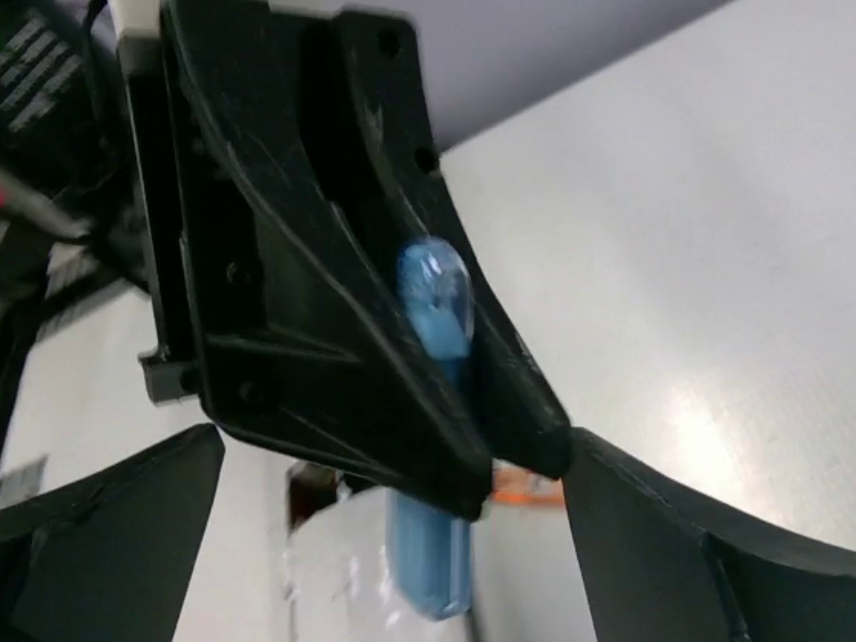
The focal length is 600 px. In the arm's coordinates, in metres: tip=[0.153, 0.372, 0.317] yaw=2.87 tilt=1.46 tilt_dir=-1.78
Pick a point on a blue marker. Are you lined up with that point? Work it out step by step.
Blue marker: pixel (430, 542)
Going straight down, the gripper lands at: (387, 440)
Offset right in the picture ≈ 0.007 m
Offset up in the picture ≈ -0.024 m
Picture right, in the arm's axes = (cos(yaw), sin(yaw)) = (cos(2.87), sin(2.87)) = (-0.963, 0.268)
Picture up, in the arm's axes = (-sin(yaw), cos(yaw)) = (-0.268, -0.963)
Move = offset right · picture right + offset up · picture up = 0.007 · (-0.963, 0.268) + (-0.024) · (-0.268, -0.963) = (0.000, 0.025) m
New position = tip + move = (0.153, 0.372) + (0.000, 0.025) = (0.153, 0.397) m
Distance to move = √(0.000² + 0.025²) = 0.025 m
Lined up (within 0.02 m)? 0.025 ≥ 0.02, so no
